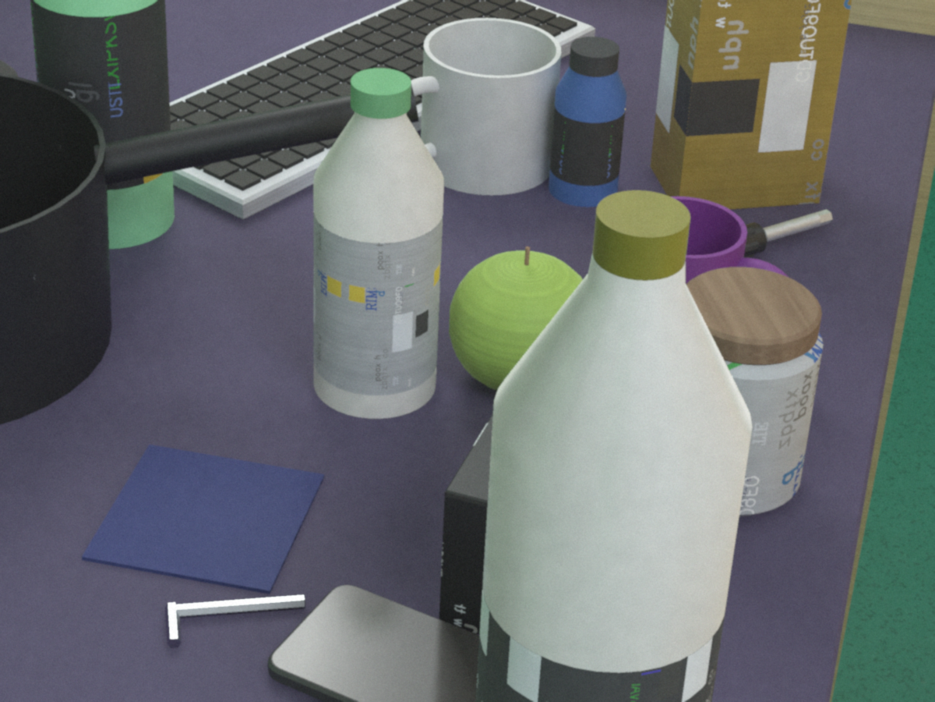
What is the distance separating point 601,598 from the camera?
0.680 metres

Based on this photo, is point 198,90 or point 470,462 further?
point 198,90

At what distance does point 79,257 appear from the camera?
105.6cm

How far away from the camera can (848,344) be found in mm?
1161

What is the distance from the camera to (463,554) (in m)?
0.920

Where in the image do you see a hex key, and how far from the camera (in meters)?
(224, 609), 0.943 meters

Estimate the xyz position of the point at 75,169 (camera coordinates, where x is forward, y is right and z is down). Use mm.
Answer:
(1141, -220, -102)

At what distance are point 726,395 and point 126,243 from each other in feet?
2.032

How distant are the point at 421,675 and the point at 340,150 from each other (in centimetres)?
27.3

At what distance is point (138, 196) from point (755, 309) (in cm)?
40.4

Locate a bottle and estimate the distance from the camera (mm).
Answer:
[588, 125], 1248 mm

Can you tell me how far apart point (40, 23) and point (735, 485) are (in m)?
0.615

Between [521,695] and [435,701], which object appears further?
[435,701]

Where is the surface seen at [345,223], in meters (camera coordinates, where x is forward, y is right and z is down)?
(1.019, -0.061, -0.064)

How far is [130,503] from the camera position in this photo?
3.310 feet

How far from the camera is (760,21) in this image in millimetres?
1213

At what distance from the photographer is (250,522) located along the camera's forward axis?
39.40 inches

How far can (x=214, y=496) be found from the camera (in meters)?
1.016
